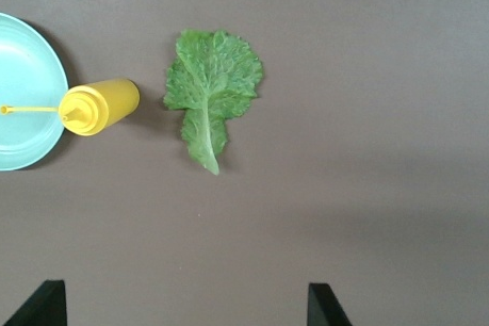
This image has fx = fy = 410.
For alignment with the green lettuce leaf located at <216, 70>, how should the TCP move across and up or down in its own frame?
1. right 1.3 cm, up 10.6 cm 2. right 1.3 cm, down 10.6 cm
1
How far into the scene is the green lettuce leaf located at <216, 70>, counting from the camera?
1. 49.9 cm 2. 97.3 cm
1
